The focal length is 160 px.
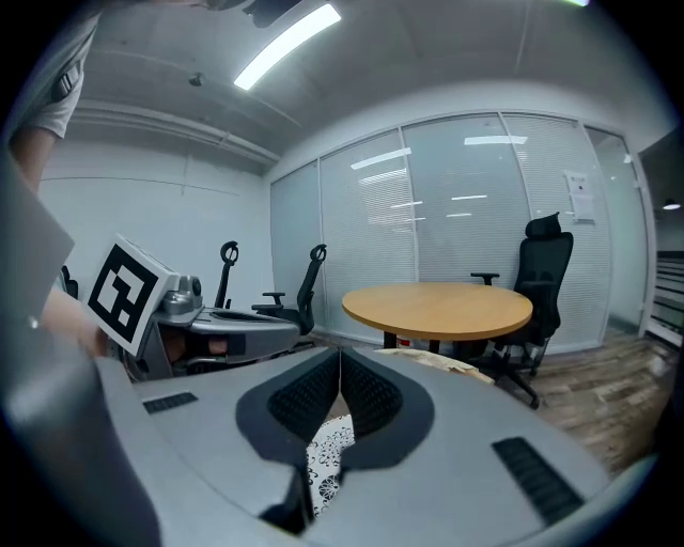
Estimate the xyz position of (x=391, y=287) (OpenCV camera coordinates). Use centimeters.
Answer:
(35.1, 11.6, 110.7)

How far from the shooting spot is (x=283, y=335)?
5.55 inches

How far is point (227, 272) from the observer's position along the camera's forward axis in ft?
3.00

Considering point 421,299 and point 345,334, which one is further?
point 345,334

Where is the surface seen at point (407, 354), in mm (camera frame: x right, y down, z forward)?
(168, 213, 370)

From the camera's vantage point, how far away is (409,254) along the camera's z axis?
4.575 ft

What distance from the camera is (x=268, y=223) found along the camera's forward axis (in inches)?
95.69

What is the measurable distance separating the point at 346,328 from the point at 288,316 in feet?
2.44

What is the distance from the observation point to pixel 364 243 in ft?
5.29

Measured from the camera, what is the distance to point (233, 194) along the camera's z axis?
78.84 inches

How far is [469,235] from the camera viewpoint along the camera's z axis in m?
1.10

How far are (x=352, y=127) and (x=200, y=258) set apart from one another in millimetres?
2494

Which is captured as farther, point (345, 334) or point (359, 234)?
point (345, 334)

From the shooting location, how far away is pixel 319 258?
1.40 meters

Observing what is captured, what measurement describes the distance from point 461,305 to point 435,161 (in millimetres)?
1328

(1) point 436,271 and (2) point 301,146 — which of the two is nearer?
(1) point 436,271

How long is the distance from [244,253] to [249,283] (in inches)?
17.65

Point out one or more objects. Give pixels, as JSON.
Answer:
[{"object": "cushion", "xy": [325, 454]}]
